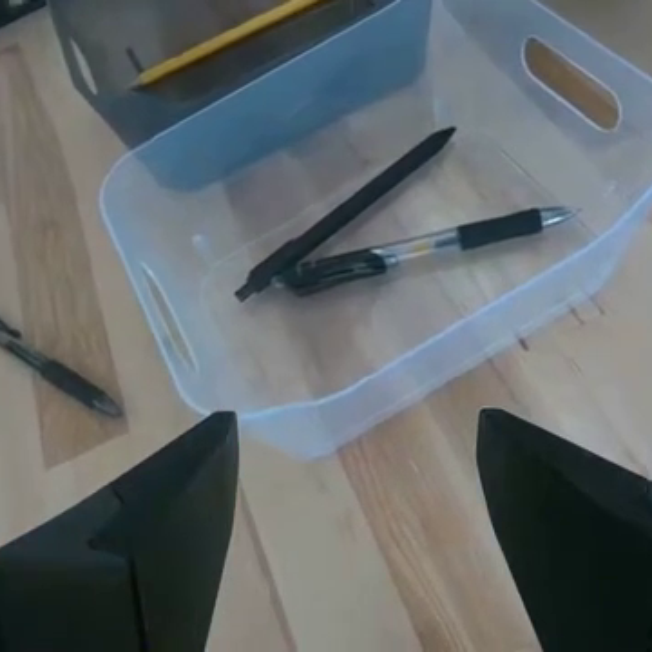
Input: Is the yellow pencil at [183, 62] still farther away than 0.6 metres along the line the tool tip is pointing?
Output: no
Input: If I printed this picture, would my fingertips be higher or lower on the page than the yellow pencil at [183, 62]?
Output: In the picture, the fingertips appear lower than the yellow pencil at [183, 62].
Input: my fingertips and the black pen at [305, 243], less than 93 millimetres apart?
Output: no
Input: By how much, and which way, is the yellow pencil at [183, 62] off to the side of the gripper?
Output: Just about 92 millimetres to the left.
